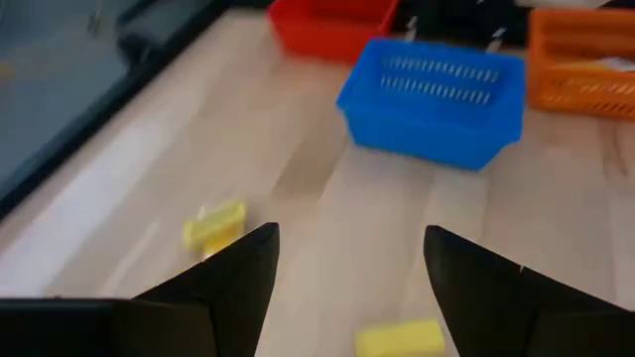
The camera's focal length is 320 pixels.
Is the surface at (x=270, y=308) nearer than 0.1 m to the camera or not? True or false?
false

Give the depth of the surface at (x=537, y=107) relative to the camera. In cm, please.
Approximately 34 cm.

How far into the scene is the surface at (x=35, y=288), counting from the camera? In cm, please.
The depth is 27 cm.

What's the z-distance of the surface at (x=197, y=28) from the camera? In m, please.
Looks like 0.50 m.

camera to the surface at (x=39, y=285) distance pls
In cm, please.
I'd estimate 27 cm.

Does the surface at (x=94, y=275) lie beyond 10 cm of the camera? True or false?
true

